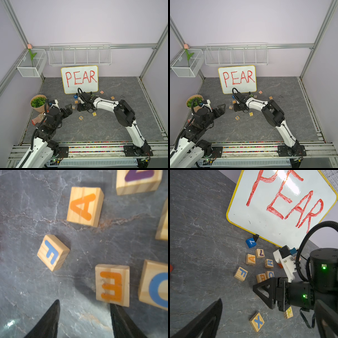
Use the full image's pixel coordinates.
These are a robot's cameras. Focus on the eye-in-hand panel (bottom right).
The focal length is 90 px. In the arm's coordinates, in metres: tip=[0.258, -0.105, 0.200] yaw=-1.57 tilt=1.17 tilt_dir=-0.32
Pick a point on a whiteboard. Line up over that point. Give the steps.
Whiteboard: at (282, 213)
Where the gripper would land: (216, 314)
Error right in the image ≈ 0.121 m
Error up in the image ≈ 0.306 m
Image right, in the arm's axes = (cos(yaw), sin(yaw)) = (cos(-1.57), sin(-1.57)) = (0.001, -1.000)
Image up, in the arm's axes = (-sin(yaw), cos(yaw)) = (1.000, 0.001)
Move = error right * image right + error up * image up = 0.121 * (0.001, -1.000) + 0.306 * (1.000, 0.001) = (0.306, -0.121) m
New position = tip + move = (0.258, -0.105) + (0.306, -0.121) = (0.564, -0.226) m
Distance to move = sqrt(0.306^2 + (-0.121)^2) = 0.329 m
Already lined up (within 0.02 m)? 0.329 >= 0.02, so no
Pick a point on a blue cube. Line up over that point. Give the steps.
Blue cube: at (251, 242)
Where the gripper would land: (216, 314)
Error right in the image ≈ 0.059 m
Error up in the image ≈ 0.217 m
Image right, in the arm's axes = (cos(yaw), sin(yaw)) = (cos(-1.57), sin(-1.57)) = (0.001, -1.000)
Image up, in the arm's axes = (-sin(yaw), cos(yaw)) = (1.000, 0.001)
Move = error right * image right + error up * image up = 0.059 * (0.001, -1.000) + 0.217 * (1.000, 0.001) = (0.217, -0.059) m
New position = tip + move = (0.258, -0.105) + (0.217, -0.059) = (0.475, -0.164) m
Distance to move = sqrt(0.217^2 + (-0.059)^2) = 0.225 m
Already lined up (within 0.02 m)? 0.225 >= 0.02, so no
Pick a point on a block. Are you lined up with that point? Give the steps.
Block: at (250, 259)
Where the gripper would land: (216, 314)
Error right in the image ≈ 0.064 m
Error up in the image ≈ 0.153 m
Image right, in the arm's axes = (cos(yaw), sin(yaw)) = (cos(-1.57), sin(-1.57)) = (0.001, -1.000)
Image up, in the arm's axes = (-sin(yaw), cos(yaw)) = (1.000, 0.001)
Move = error right * image right + error up * image up = 0.064 * (0.001, -1.000) + 0.153 * (1.000, 0.001) = (0.153, -0.064) m
New position = tip + move = (0.258, -0.105) + (0.153, -0.064) = (0.411, -0.169) m
Distance to move = sqrt(0.153^2 + (-0.064)^2) = 0.166 m
Lined up (within 0.02 m)? 0.166 >= 0.02, so no
